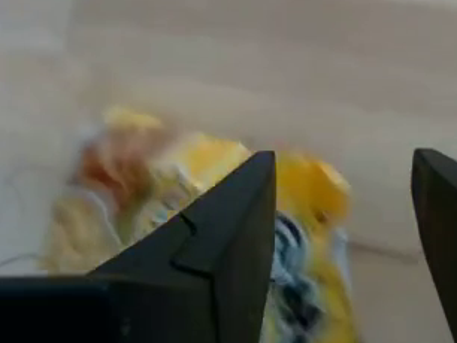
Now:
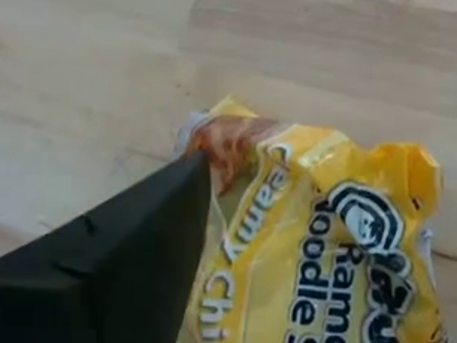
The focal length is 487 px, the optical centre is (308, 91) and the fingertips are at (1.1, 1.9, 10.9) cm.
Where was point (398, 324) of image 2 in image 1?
out of view
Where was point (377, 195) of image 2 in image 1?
[284, 216]
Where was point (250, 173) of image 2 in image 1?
[145, 193]
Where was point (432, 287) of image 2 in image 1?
[345, 302]
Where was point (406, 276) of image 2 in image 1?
[315, 301]
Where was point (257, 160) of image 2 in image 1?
[151, 179]
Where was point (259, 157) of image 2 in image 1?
[152, 177]
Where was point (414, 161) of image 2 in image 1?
[316, 179]
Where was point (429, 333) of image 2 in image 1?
out of view
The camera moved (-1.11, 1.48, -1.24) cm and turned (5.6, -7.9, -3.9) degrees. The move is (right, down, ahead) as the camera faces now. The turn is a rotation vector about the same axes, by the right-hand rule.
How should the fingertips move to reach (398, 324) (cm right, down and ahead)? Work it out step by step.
Same point in image 1: out of view, so can't triangulate
Depth ~ 12.2 cm
Right of the camera = (x - centre x) * depth / focal length = (398 - 308) * 12.2 / 487 = 2.3 cm
Down from the camera = (y - centre y) * depth / focal length = (324 - 91) * 12.2 / 487 = 5.8 cm
Offset = (right, down, depth) - fingertips = (2.3, 5.8, 12.2) - (1.1, 1.9, 10.9) = (1.2, 3.9, 1.3) cm
Between the fingers? no
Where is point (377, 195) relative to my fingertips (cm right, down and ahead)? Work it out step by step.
Same point in image 1: (284, 216)
Lens distortion: small
With the camera's turn undone = (284, 216) rotated by (-5.6, 7.9, 3.9) degrees = (341, 269)
Parallax in y = 269 - 195 = 74 px
Pixels from centre = 269 - 91 = 178 px
Depth = (focal length * move down - pixels from centre * move ahead) / parallax = (487 * 1.48 - 178 * (-1.24)) / 74 = (720.76 - (-220.72)) / 74 = 941.48 / 74 = 12.7 cm
Right of the camera = (x - centre x) * depth / focal length = (377 - 308) * 12.7 / 487 = 1.8 cm
Down from the camera = (y - centre y) * depth / focal length = (195 - 91) * 12.7 / 487 = 2.7 cm
Offset = (right, down, depth) - fingertips = (1.8, 2.7, 12.7) - (1.1, 1.9, 10.9) = (0.7, 0.8, 1.8) cm
Between the fingers? maybe
